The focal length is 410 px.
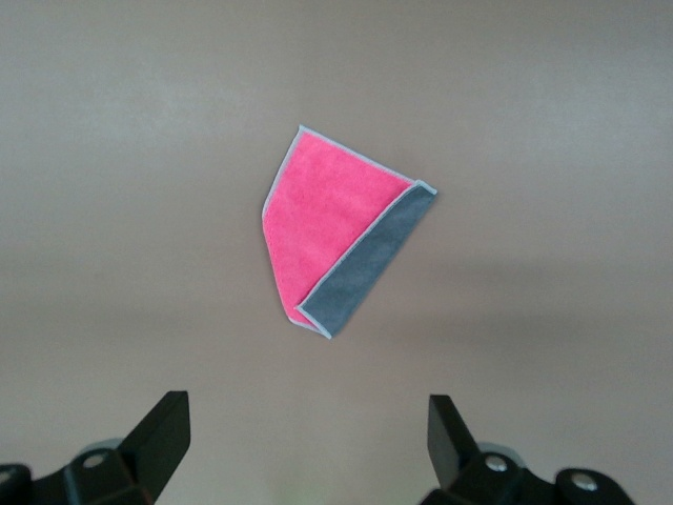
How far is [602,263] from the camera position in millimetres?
555

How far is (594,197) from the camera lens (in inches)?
21.17

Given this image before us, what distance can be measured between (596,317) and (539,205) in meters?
0.184

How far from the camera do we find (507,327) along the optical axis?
1.878 feet

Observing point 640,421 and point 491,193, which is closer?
point 491,193

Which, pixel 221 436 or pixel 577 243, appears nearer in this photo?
pixel 577 243

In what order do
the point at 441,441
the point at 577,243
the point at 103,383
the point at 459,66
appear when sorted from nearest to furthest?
the point at 441,441
the point at 459,66
the point at 577,243
the point at 103,383

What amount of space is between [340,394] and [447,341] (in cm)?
17.2

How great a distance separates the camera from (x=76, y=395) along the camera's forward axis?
589 millimetres

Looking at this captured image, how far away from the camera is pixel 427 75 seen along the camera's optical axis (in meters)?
0.507

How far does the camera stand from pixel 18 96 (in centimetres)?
50.8

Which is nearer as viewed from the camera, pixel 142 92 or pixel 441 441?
pixel 441 441

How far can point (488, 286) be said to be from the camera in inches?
22.08

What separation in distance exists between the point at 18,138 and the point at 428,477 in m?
0.744

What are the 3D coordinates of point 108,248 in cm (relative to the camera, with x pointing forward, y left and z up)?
(54.7, 31.2, 0.7)

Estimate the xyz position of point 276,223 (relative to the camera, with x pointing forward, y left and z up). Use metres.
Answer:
(0.533, 0.082, 0.040)

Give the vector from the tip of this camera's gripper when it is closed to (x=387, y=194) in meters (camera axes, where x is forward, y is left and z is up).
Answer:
(0.371, -0.074, 0.138)

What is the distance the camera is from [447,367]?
0.584 meters

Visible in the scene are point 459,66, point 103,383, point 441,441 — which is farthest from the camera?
point 103,383

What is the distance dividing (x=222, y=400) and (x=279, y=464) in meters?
0.134

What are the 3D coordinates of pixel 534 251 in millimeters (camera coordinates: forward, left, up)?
(552, -266, 3)

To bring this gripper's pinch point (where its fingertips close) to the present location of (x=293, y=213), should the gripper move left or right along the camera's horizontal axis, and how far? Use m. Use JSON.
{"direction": "left", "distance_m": 0.049}

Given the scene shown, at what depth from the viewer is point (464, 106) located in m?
0.515

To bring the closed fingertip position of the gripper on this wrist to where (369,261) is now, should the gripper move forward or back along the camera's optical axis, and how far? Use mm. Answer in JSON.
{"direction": "forward", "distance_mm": 387}

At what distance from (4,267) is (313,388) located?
0.458m

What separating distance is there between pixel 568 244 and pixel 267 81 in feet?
1.482

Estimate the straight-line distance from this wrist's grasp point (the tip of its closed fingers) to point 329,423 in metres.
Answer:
0.477
